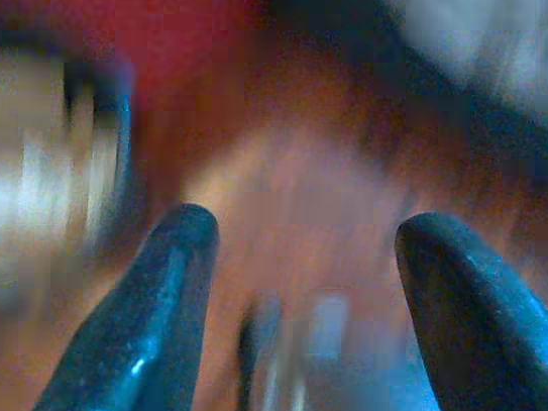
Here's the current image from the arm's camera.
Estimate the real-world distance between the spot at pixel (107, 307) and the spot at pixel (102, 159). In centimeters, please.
50.3 cm
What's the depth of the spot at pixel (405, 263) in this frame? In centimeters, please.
9.8 cm
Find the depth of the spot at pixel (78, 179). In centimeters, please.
52.4 cm
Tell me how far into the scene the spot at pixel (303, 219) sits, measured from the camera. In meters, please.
0.681 m
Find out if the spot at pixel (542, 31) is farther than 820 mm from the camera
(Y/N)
N
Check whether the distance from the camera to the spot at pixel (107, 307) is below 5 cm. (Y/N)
N
